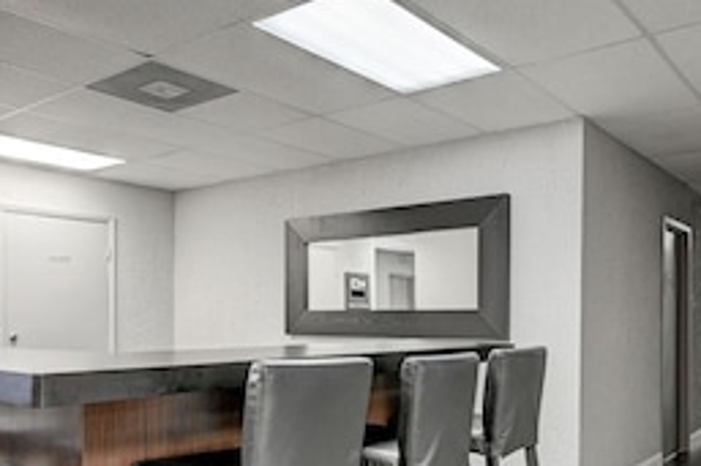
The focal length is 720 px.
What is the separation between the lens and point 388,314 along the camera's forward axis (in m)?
5.38

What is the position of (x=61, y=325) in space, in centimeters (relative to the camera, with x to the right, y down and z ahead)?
(-246, 80, 591)

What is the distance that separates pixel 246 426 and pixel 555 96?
303 centimetres

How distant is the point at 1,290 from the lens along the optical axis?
5.51 metres

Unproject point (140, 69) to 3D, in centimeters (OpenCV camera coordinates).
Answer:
(-106, -79, 364)

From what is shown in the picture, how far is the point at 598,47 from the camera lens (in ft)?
11.3

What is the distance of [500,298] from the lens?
188 inches

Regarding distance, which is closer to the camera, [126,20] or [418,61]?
[126,20]

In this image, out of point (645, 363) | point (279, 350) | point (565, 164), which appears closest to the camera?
point (279, 350)

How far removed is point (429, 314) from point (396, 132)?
130 cm

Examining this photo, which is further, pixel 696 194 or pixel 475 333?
pixel 696 194

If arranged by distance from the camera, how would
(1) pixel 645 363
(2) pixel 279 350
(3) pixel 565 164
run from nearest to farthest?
(2) pixel 279 350
(3) pixel 565 164
(1) pixel 645 363

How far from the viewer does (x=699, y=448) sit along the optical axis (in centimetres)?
683

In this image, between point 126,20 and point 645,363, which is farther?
point 645,363

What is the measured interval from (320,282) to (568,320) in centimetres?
204

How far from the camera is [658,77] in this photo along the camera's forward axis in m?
3.86

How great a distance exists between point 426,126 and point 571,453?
7.32 ft

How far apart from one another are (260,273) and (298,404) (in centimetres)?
453

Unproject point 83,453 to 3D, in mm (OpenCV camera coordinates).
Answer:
(-753, 624, 1921)

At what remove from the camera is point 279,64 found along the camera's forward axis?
3.60 meters

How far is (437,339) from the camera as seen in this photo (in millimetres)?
5033

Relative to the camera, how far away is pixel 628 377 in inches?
203

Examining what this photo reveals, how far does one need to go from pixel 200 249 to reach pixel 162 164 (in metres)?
1.20
